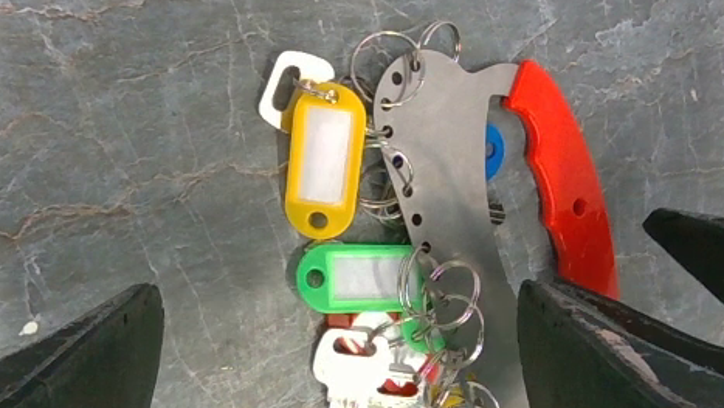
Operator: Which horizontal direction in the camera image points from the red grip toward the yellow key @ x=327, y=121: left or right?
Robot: Left.
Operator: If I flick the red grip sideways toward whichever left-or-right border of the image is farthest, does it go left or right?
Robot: Left.
